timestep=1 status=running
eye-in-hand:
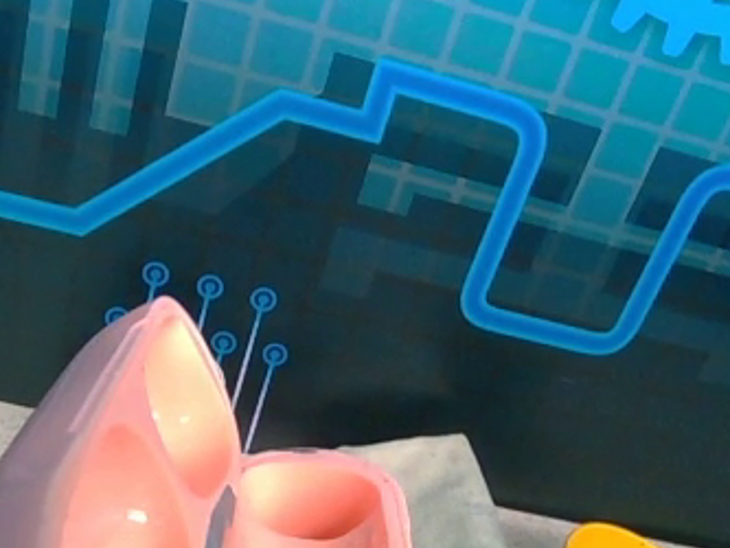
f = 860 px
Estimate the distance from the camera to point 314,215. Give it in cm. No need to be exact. 56
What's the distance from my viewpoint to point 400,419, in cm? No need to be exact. 63
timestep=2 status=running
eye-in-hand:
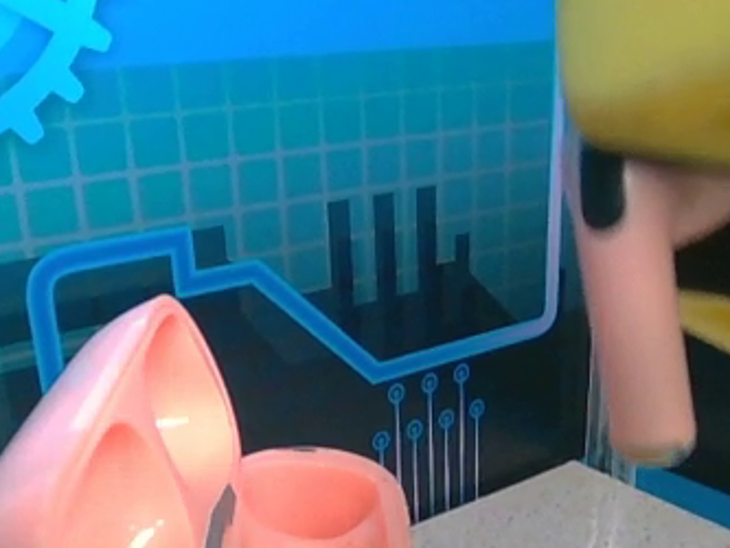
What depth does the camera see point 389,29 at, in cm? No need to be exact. 66
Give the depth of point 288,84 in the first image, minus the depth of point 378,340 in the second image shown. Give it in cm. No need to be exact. -18
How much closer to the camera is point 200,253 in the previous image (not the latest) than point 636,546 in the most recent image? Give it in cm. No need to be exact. 15
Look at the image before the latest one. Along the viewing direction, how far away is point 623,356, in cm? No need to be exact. 63
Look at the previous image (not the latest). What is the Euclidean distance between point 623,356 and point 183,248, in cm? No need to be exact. 32
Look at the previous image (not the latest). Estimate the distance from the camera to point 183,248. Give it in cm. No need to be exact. 56
